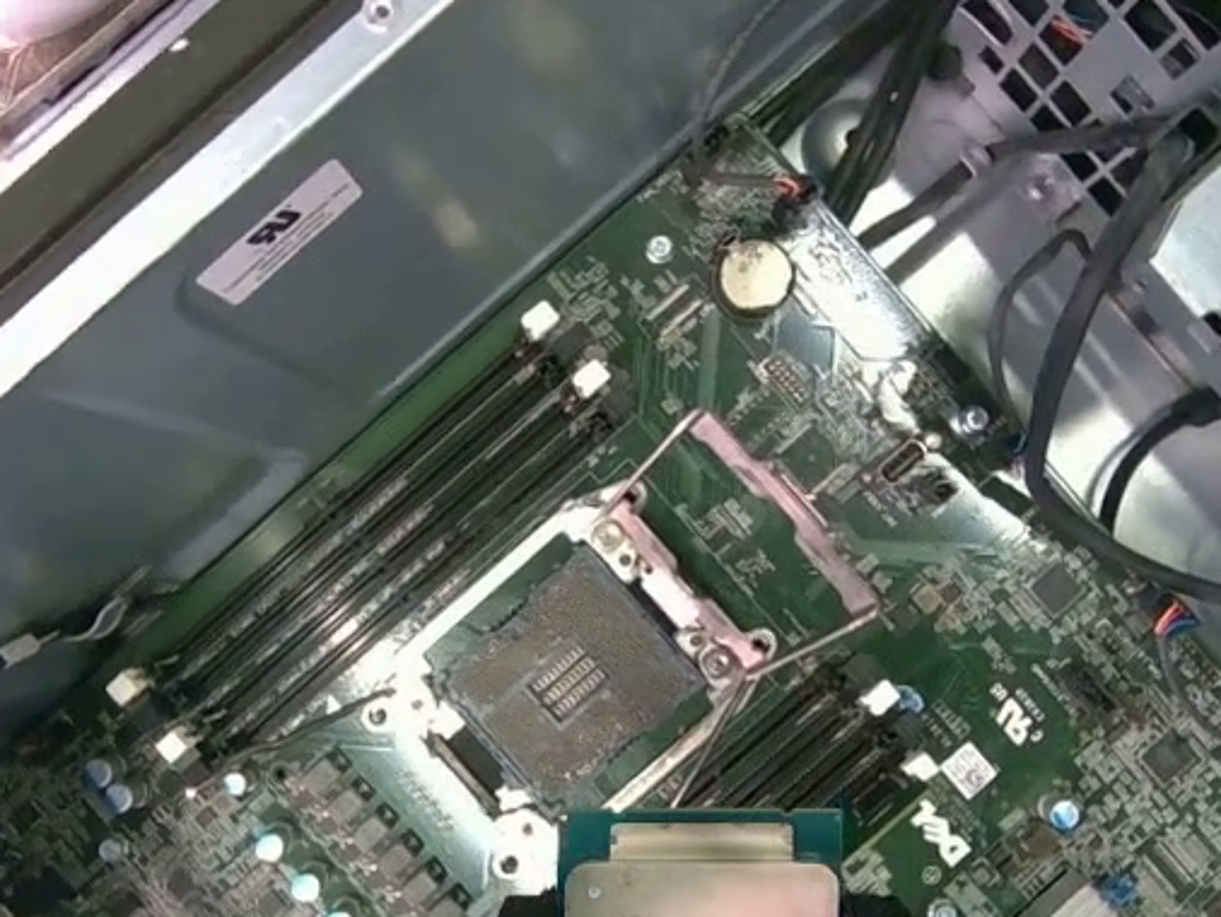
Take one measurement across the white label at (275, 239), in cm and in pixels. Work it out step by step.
Real size ≈ 3.0 cm
Endpoints: (215, 294), (348, 175)
Apparent size = sqrt((348 - 215)^2 + (294 - 175)^2) = 178 px
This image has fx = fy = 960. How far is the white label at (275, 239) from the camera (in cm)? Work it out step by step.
Distance = focal length * real size / apparent size = 960 * 3.0 / 178 = 16.2 cm
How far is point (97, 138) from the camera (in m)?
0.12
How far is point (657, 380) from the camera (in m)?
0.27
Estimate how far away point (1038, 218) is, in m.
0.28
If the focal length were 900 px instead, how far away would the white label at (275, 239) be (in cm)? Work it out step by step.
Distance = focal length * real size / apparent size = 900 * 3.0 / 178 = 15.2 cm
